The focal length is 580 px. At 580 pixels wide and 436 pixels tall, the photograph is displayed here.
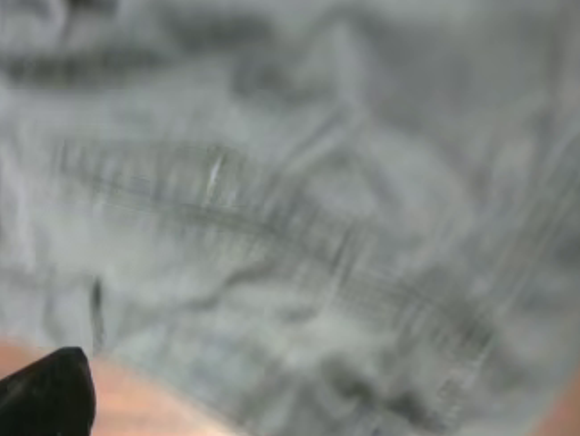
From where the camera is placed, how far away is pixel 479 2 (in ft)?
0.632

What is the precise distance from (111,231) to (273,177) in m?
0.087

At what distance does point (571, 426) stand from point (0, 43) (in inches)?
11.70

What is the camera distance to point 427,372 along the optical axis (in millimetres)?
245

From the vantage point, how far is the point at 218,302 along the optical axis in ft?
0.896

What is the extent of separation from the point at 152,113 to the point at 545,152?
6.39 inches

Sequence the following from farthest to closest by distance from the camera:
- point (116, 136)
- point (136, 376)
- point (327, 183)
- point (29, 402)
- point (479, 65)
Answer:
point (136, 376) → point (116, 136) → point (327, 183) → point (479, 65) → point (29, 402)

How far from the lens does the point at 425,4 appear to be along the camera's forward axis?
0.200 meters

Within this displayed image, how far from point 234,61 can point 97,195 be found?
0.312 ft

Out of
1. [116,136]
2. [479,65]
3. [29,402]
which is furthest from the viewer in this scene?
[116,136]

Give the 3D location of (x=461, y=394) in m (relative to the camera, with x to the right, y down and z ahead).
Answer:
(0.073, 0.074, 0.242)

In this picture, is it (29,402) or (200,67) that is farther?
(200,67)

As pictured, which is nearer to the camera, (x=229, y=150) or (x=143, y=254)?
(x=229, y=150)

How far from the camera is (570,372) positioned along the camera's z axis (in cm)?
22.2

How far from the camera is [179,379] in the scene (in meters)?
0.294

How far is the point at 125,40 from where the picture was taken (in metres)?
0.250

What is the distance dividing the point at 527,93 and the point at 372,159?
0.064 meters

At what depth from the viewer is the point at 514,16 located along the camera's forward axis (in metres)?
0.190

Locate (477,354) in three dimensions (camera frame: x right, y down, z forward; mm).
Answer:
(78, 56, 234)

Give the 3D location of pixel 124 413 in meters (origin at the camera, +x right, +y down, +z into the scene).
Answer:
(-0.082, 0.098, 0.315)

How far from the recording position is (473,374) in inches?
9.35

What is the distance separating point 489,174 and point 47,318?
22.9 centimetres

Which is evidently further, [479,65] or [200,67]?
[200,67]
